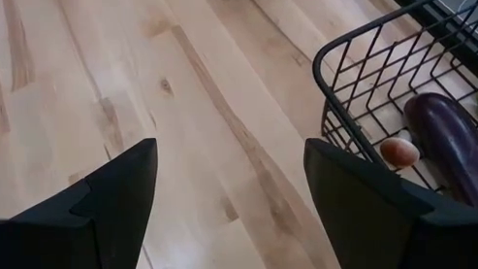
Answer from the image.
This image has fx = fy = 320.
Which way should I jog the tool to line it up with the purple eggplant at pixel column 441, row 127, left or right?
1. left 2. right
-> 2. right
By how much should the gripper move forward to bring its tips level with the purple eggplant?
1. 13.8 cm 2. 26.4 cm 3. 97.6 cm 4. 50.8 cm
-> 1. 13.8 cm
